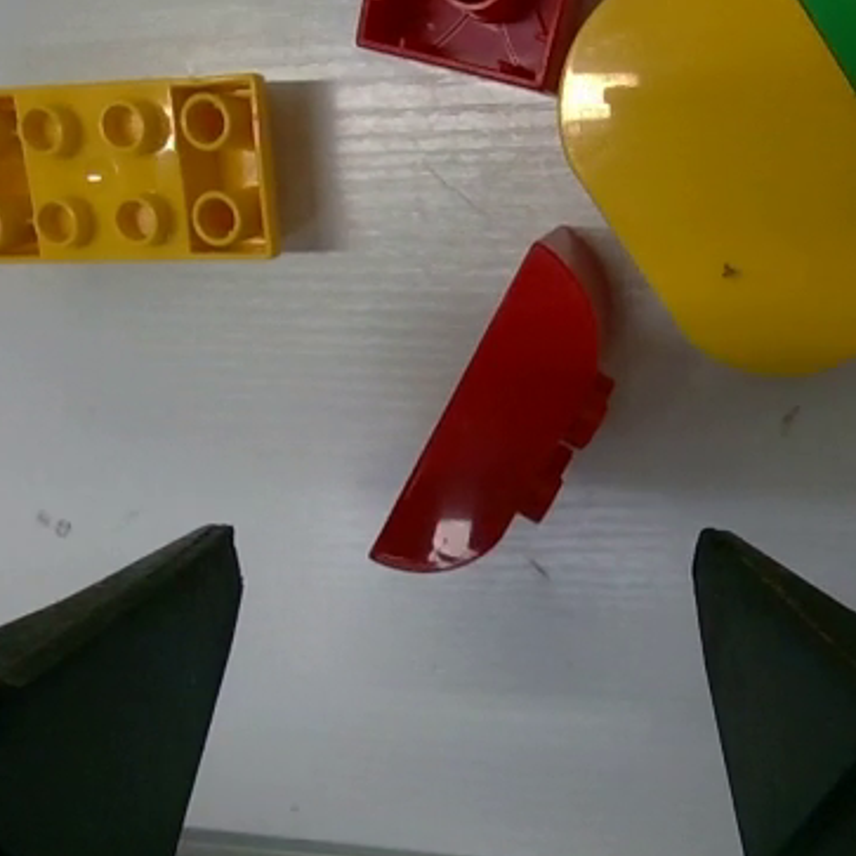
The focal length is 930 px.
[request] If the robot must leave behind whichever item appears nearer the bottom of the photo, which of the curved red brick at (503,409) or the flat yellow brick at (114,166) does it take?
[reply] The flat yellow brick.
[request] Reading this photo left to right like a line of text, which comes first, the flat yellow brick at (114,166) or the curved red brick at (503,409)?
[reply] The flat yellow brick.
[request] Would you need to subtract from the flat yellow brick at (114,166)'s x-coordinate to reach the centre's x?
[reply] No.
